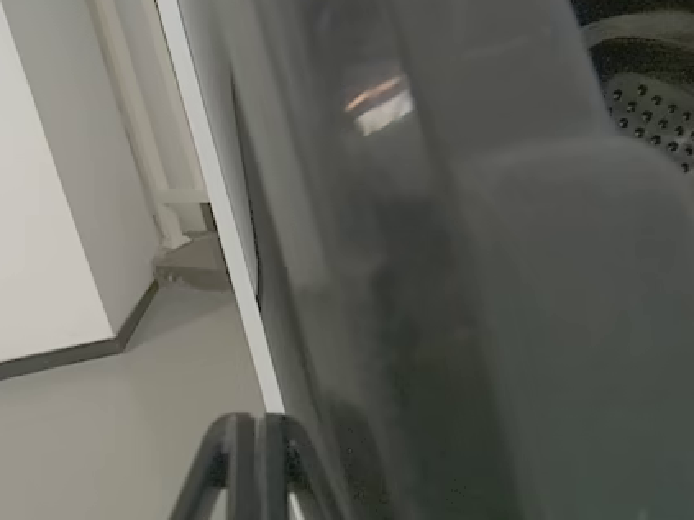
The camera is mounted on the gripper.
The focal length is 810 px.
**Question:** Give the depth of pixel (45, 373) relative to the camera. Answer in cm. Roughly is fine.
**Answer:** 164 cm

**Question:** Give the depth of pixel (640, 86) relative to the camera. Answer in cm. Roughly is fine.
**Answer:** 65 cm

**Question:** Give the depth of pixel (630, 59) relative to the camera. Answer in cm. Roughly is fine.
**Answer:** 65 cm

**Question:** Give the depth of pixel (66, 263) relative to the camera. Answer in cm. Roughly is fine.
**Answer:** 171 cm

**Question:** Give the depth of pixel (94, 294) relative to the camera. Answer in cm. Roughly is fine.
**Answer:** 174 cm

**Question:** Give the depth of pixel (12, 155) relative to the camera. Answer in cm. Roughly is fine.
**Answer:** 164 cm

